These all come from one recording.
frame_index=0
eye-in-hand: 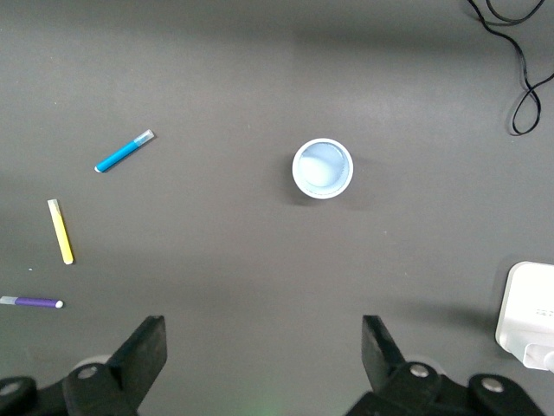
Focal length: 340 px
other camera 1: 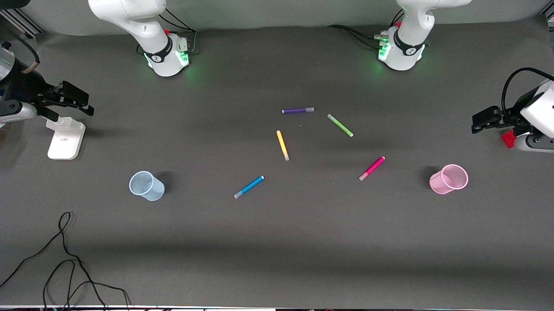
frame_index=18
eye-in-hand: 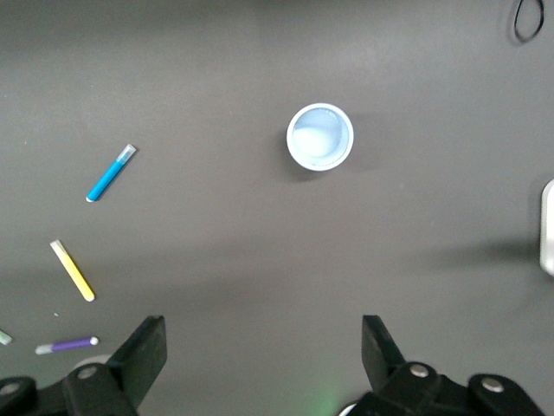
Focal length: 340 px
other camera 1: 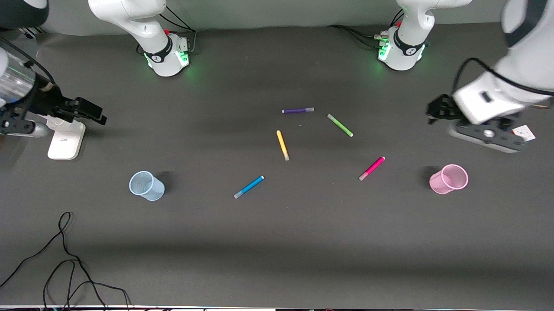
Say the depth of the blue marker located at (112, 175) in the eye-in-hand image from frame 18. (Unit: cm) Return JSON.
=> {"value_cm": 59.2}
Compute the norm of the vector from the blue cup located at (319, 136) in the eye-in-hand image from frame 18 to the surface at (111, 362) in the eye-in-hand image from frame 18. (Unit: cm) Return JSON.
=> {"value_cm": 46.7}
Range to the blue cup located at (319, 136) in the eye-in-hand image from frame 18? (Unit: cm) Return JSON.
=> {"value_cm": 53.4}
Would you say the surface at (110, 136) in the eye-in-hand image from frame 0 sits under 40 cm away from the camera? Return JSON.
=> {"value": false}
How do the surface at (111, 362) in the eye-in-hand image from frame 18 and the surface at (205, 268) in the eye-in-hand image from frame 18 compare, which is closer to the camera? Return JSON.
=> {"value": "surface at (111, 362) in the eye-in-hand image from frame 18"}
